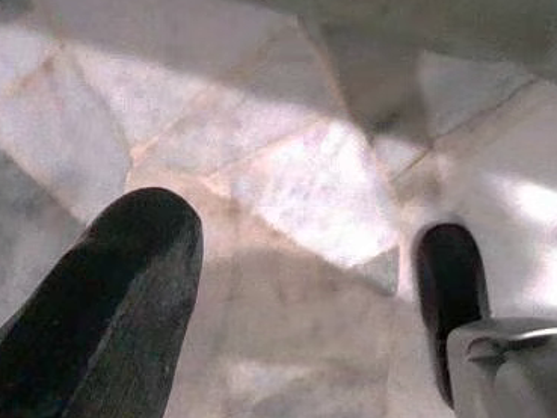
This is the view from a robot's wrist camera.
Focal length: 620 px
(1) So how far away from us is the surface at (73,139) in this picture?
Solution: The surface at (73,139) sits about 732 millimetres away.
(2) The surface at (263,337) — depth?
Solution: Roughly 682 millimetres.
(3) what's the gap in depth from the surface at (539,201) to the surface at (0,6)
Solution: Something like 134 millimetres.
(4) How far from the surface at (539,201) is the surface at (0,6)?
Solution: Around 656 millimetres, point to point.
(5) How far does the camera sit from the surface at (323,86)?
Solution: I'd say 663 millimetres.
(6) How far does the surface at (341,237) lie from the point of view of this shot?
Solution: Estimated at 663 millimetres.
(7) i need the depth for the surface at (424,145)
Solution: 639 millimetres or so.
